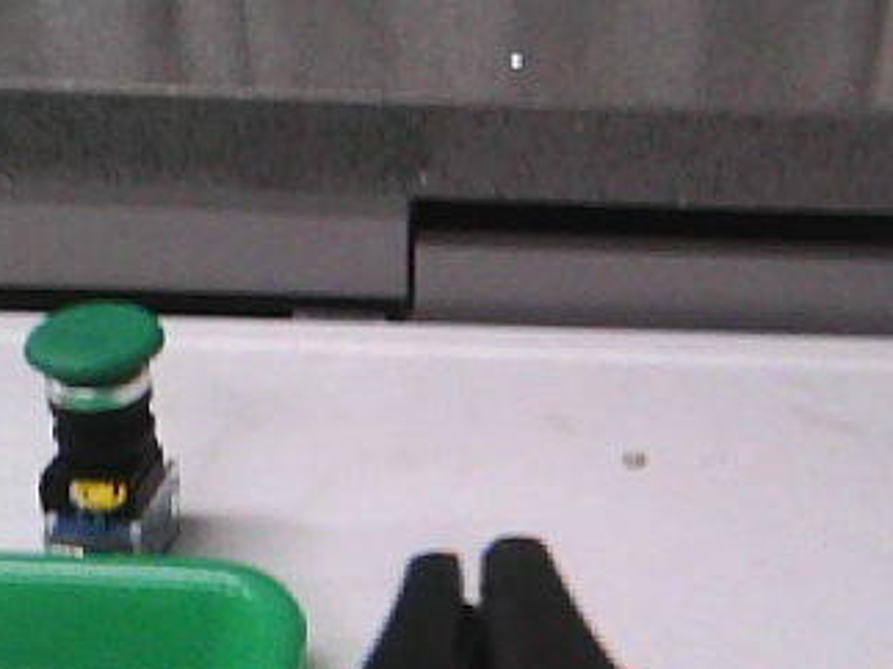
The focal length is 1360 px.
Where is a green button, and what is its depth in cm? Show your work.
Pixel: (95, 344)
Edges: (26, 344), (161, 344)
Apparent span = 161 - 26 = 135 px
Actual span: about 3.7 cm
Distance from the camera = focal length * actual span / apparent span = 1360 * 3.7 / 135 = 37.3 cm
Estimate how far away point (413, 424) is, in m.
0.490
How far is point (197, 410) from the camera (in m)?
0.496
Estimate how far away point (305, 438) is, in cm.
48.2
